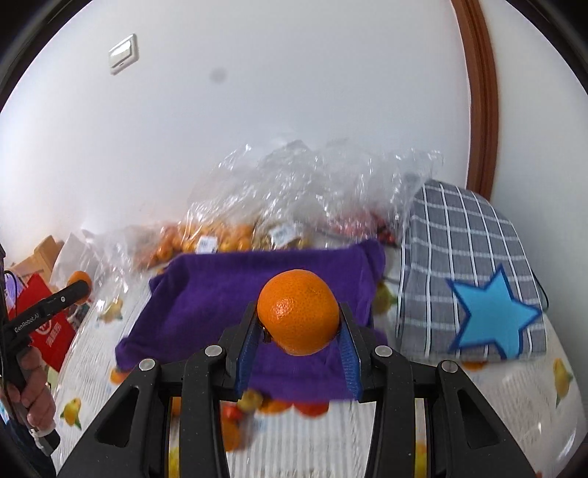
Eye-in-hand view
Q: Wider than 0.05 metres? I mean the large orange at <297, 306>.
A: no
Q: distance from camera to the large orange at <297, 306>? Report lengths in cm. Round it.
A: 10 centimetres
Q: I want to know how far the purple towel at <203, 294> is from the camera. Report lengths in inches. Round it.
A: 14 inches
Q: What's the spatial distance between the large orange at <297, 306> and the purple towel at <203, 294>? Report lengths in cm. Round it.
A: 30 centimetres
